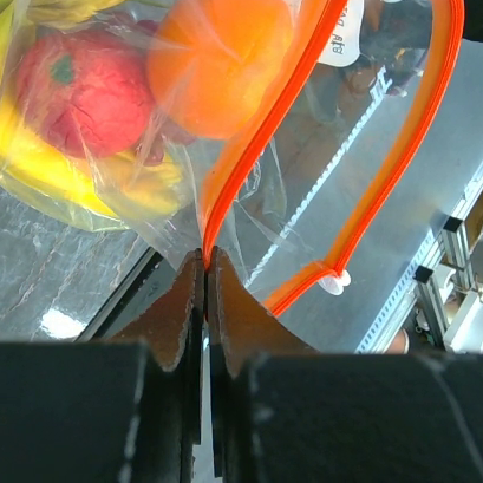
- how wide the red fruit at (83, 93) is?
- 6.1 centimeters.
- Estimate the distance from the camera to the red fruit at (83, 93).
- 21.0 centimeters.
